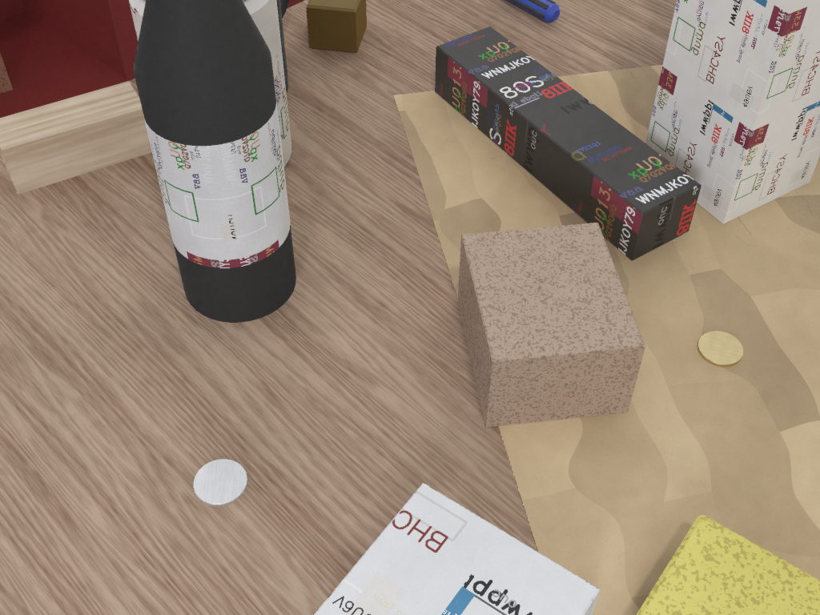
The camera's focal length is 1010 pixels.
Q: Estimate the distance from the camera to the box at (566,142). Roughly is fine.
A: 57 cm
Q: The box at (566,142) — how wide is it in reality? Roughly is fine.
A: 5 cm
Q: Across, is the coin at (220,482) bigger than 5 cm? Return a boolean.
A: false
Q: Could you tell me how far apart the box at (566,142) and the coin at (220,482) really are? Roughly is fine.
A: 27 cm
